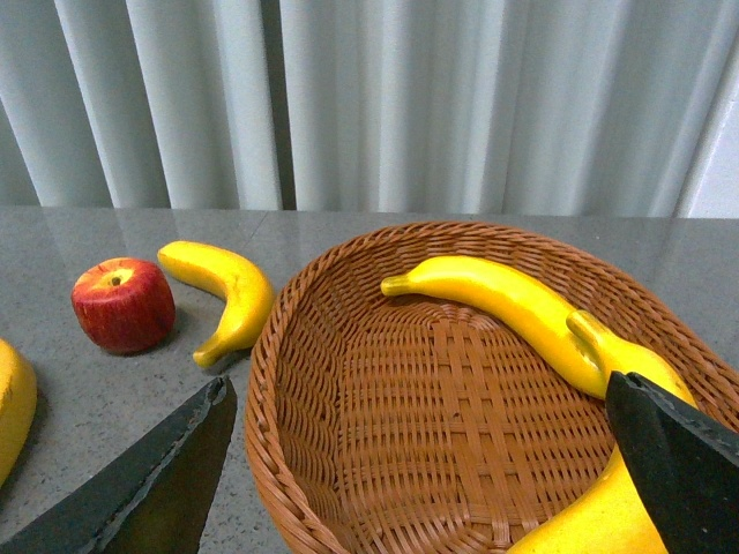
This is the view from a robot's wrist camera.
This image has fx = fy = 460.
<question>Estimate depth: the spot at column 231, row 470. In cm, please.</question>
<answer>26.6 centimeters.</answer>
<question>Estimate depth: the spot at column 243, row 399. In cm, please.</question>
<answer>31.3 centimeters.</answer>
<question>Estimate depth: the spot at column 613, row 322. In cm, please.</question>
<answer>32.5 centimeters.</answer>
